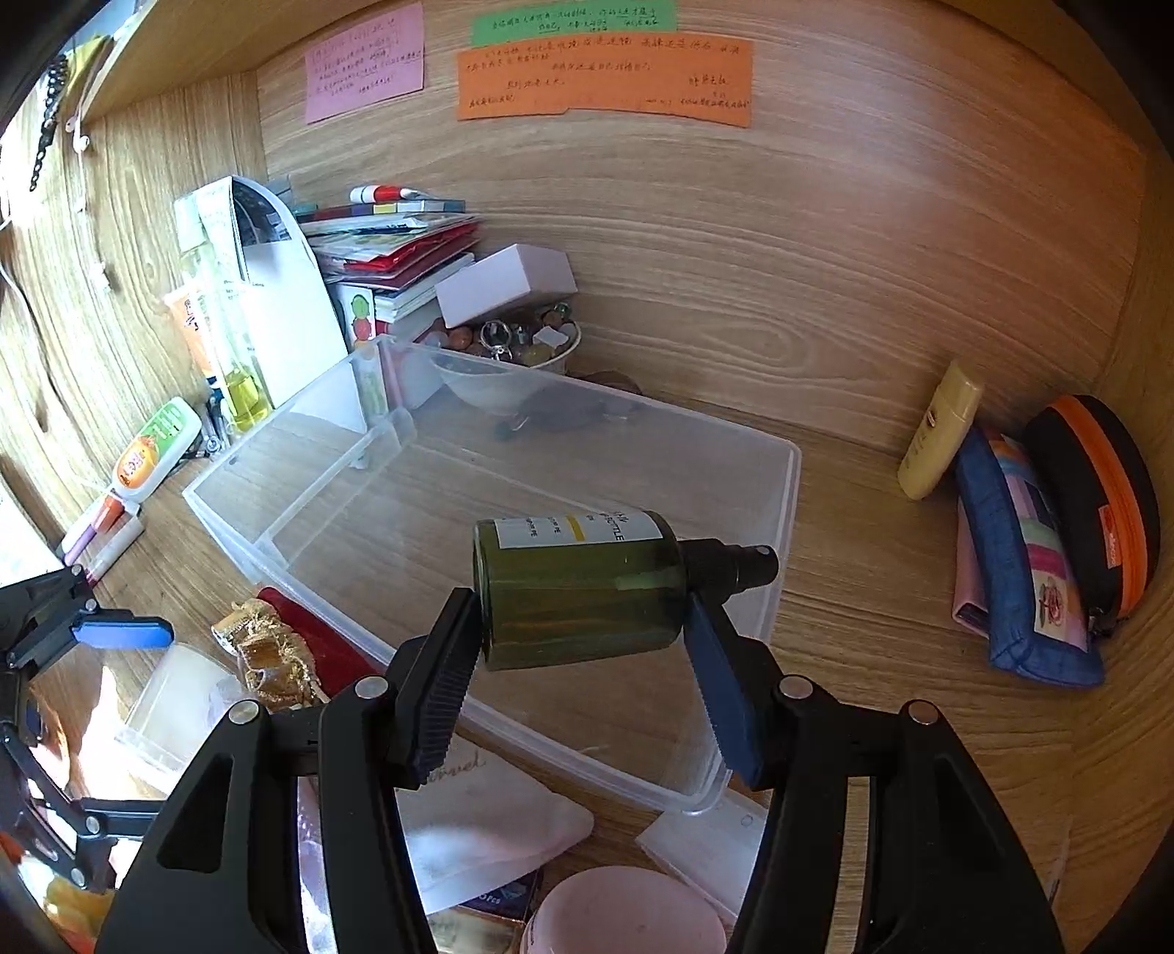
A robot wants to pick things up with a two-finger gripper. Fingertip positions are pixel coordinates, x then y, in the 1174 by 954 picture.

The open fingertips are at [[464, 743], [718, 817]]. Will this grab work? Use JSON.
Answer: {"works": true}

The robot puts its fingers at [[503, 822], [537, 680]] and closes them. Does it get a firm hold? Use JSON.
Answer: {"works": true}

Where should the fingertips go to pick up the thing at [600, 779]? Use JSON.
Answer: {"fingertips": [[575, 830], [603, 740]]}

